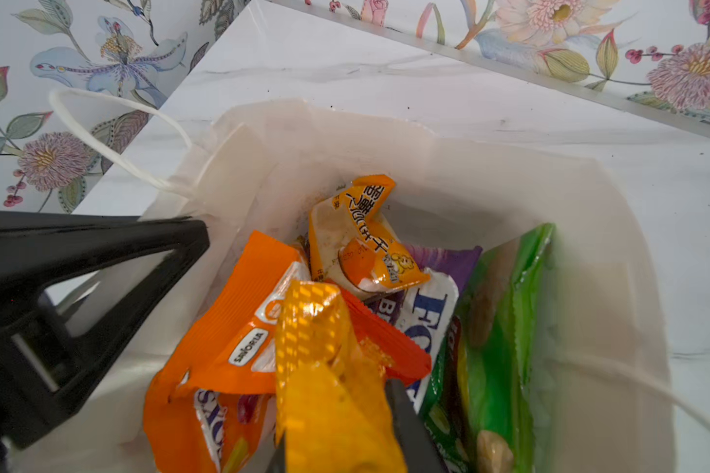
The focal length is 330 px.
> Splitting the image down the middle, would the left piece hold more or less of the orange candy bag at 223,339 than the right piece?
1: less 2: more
2: more
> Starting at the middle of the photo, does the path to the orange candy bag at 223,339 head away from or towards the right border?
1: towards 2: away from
2: away from
